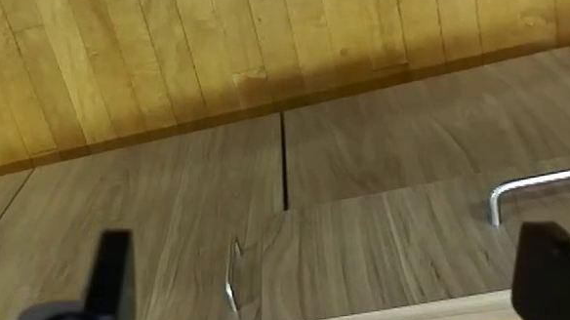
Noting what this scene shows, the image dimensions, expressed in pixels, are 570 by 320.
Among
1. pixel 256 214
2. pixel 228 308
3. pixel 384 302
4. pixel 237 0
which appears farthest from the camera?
pixel 237 0

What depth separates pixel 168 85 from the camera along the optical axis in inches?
48.57

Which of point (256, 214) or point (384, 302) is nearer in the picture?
point (384, 302)

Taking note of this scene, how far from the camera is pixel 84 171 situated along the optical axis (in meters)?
1.15

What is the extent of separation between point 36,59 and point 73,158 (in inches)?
7.52

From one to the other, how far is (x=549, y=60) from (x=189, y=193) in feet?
1.83

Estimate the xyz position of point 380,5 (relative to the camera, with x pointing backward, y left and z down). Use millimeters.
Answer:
(-1174, -146, -245)

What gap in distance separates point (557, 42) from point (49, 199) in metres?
0.83

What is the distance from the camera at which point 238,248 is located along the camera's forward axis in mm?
817

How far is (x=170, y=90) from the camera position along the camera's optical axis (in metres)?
1.24

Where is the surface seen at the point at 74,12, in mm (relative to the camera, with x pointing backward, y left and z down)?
(-1177, 354, -249)

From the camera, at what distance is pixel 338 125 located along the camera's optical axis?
3.512ft

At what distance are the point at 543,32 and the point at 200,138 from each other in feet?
1.83

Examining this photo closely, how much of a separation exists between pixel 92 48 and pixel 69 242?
1.360 ft

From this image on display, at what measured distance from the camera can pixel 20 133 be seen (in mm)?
1264

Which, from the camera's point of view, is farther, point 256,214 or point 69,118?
point 69,118

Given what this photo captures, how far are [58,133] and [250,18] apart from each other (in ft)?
1.34

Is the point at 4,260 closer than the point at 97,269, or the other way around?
the point at 97,269

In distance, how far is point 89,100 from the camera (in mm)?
1245

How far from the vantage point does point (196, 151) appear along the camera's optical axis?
1114mm

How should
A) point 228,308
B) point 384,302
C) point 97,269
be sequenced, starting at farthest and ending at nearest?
point 228,308 → point 384,302 → point 97,269

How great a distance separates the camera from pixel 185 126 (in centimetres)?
126.6

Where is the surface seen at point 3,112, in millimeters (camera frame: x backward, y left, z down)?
(-1247, 510, -87)
